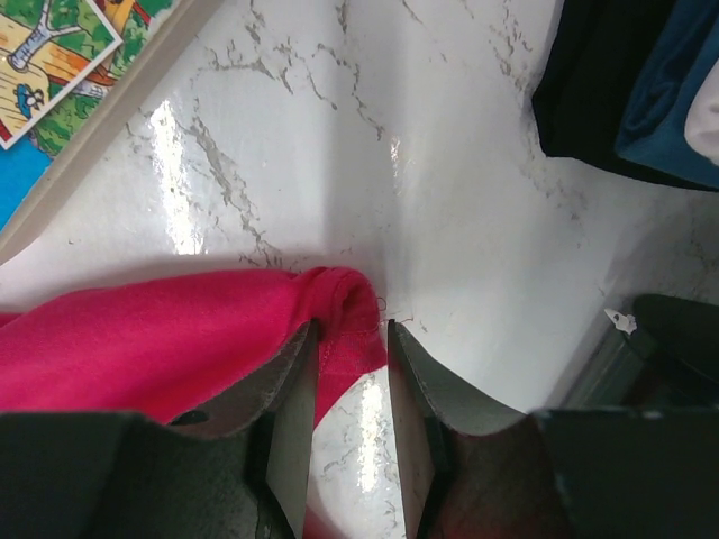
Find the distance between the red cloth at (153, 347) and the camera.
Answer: 0.151m
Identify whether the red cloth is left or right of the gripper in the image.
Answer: left
